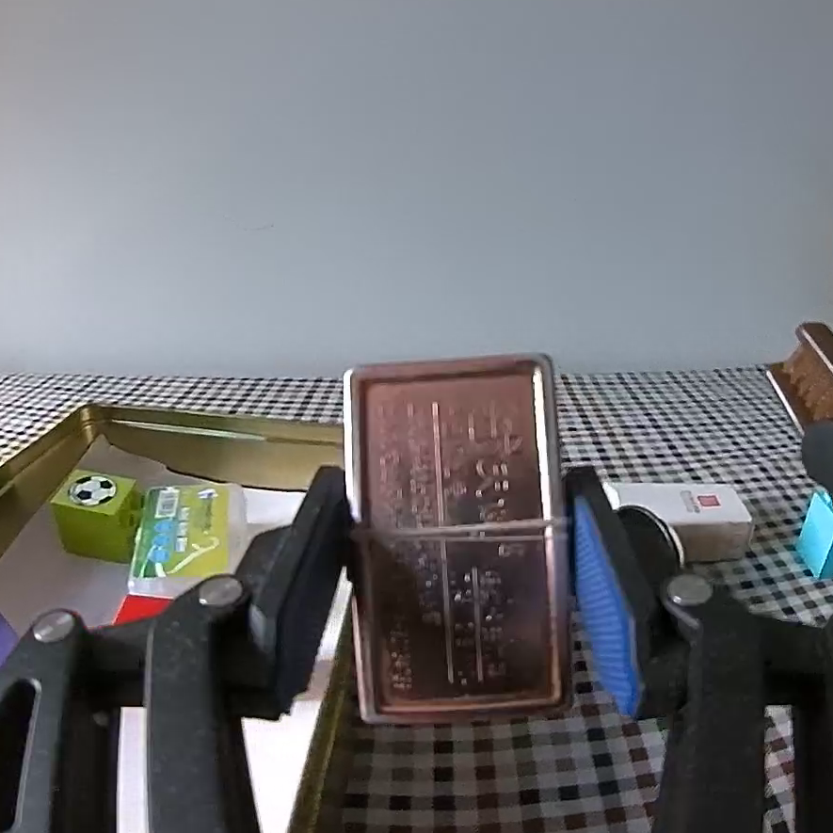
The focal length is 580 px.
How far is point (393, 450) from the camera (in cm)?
10.8
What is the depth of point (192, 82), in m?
0.44
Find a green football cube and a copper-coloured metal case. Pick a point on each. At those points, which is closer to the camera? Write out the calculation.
Green football cube: pixel (96, 509), depth ≈ 22.0 cm
Copper-coloured metal case: pixel (452, 450), depth ≈ 10.8 cm
Comparison: 10.8 < 22.0
Closer: copper-coloured metal case
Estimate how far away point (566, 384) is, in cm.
51.1
